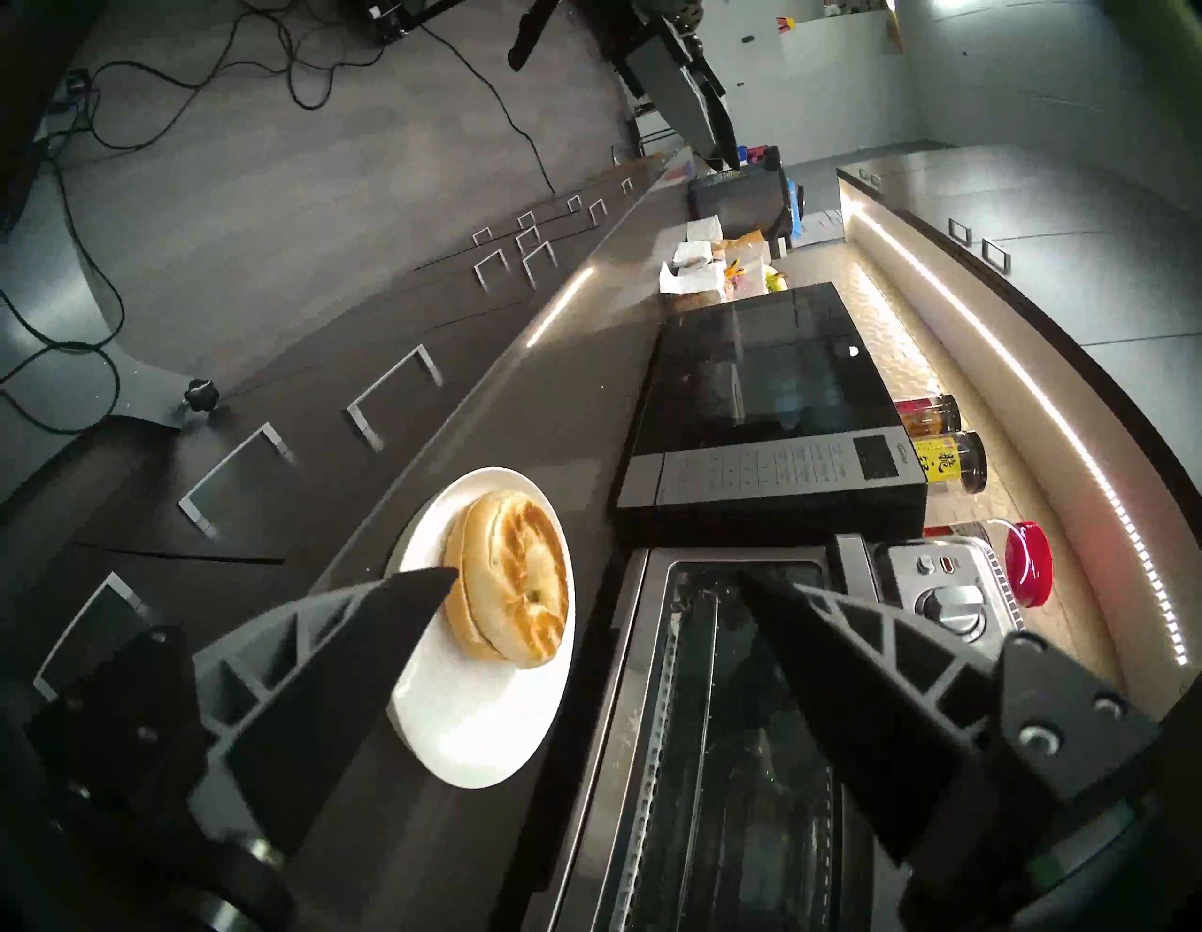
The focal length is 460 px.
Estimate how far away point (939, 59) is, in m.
2.686
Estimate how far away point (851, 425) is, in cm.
44.9
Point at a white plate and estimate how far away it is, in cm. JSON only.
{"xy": [473, 719], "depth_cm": 23.7}
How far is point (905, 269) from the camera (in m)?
1.301
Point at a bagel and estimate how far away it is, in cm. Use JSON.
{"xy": [507, 603], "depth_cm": 23.2}
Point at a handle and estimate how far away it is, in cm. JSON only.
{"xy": [419, 351], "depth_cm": 40.7}
